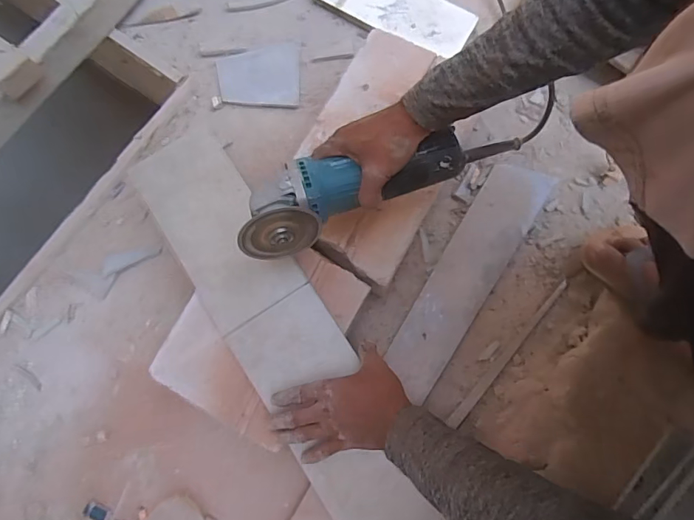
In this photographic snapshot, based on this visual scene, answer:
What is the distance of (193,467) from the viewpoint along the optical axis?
0.634m

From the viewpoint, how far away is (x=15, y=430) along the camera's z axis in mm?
650

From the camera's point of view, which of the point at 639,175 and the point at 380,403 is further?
the point at 380,403

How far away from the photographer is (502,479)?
1.156ft

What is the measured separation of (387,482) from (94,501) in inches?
15.57

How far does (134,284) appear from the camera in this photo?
0.685 metres

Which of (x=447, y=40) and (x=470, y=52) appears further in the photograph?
(x=447, y=40)

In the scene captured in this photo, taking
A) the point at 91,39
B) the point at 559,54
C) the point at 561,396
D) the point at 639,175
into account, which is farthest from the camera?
the point at 91,39

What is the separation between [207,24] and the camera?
0.770 metres

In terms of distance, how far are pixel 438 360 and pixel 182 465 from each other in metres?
0.378

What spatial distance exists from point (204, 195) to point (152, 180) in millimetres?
76

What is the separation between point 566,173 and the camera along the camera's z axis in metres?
0.688

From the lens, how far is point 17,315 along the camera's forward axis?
26.40 inches

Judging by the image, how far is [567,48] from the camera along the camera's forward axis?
15.34 inches

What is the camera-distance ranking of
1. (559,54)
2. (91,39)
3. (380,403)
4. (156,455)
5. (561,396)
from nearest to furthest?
(559,54) → (380,403) → (561,396) → (156,455) → (91,39)

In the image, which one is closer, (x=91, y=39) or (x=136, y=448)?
(x=136, y=448)

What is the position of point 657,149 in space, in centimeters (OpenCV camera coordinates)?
(18.3, -6.5, 27.4)

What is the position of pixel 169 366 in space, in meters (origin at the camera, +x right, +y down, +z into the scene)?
(-0.226, 0.136, 0.590)

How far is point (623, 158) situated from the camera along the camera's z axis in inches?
12.13

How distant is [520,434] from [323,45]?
0.648 meters

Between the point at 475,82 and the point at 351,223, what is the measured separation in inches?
9.94

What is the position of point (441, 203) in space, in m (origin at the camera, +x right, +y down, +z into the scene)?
(0.142, -0.085, 0.701)

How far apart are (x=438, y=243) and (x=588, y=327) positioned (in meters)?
0.226
